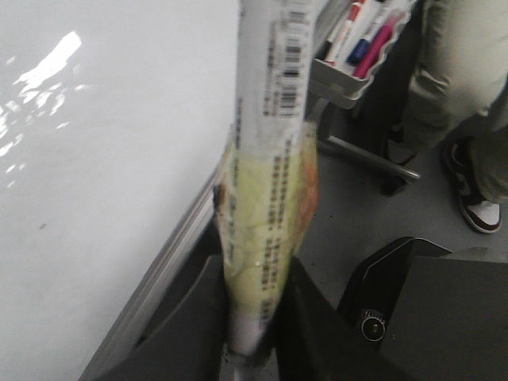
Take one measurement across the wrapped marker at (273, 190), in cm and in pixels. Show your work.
Physical span ~ 2.6 cm
Endpoints: (213, 190), (317, 190)
Span in pixels = 317 - 213 = 104 px
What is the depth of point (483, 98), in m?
0.690
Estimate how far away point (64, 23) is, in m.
0.198
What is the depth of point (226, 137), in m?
0.268
